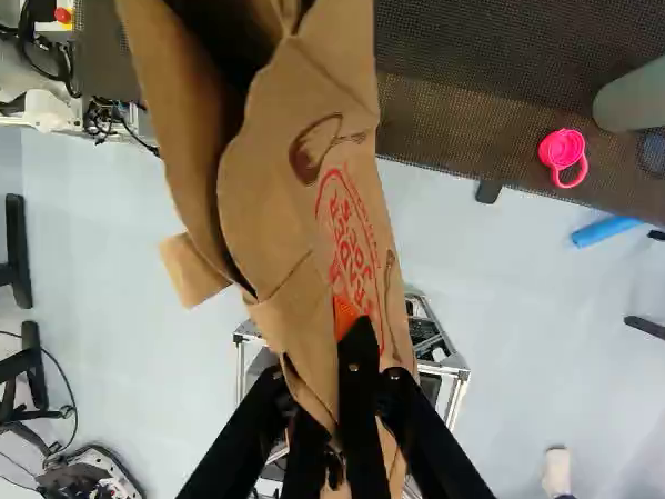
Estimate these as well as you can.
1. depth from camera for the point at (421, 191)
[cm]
105.7
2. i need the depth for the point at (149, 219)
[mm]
1190
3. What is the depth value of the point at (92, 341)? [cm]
136.4
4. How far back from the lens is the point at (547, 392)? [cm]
115.5
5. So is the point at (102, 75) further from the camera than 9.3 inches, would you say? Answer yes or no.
yes
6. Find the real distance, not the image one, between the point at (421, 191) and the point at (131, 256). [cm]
132.8
